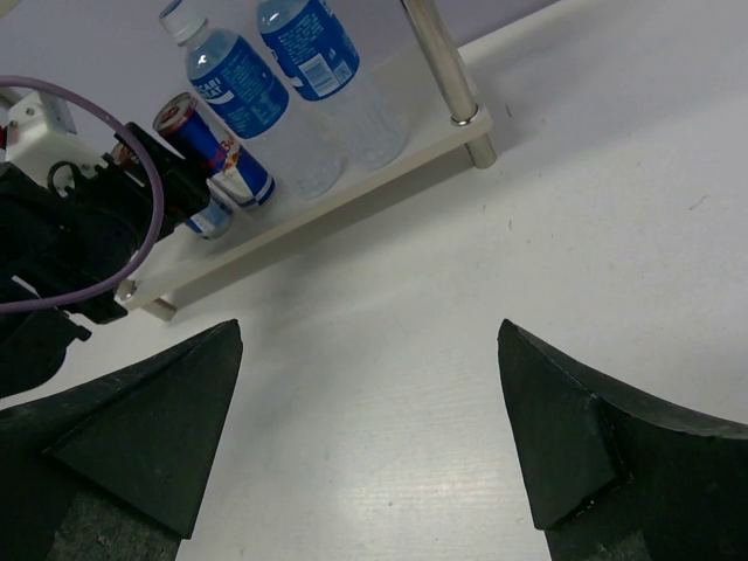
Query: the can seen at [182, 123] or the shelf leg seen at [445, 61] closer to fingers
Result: the shelf leg
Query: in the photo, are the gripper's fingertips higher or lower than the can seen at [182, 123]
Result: lower
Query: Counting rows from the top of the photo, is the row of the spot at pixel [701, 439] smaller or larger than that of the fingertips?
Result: larger
